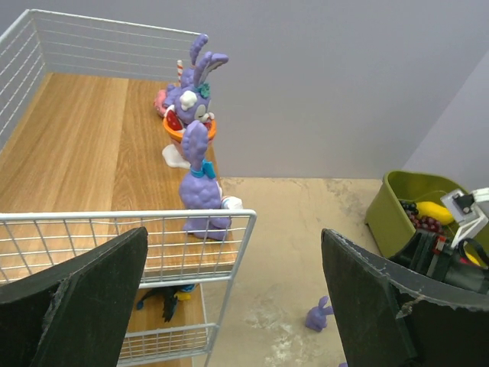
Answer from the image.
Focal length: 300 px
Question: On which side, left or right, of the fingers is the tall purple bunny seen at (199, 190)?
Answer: Left

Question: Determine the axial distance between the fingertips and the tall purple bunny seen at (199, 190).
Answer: 5.2cm

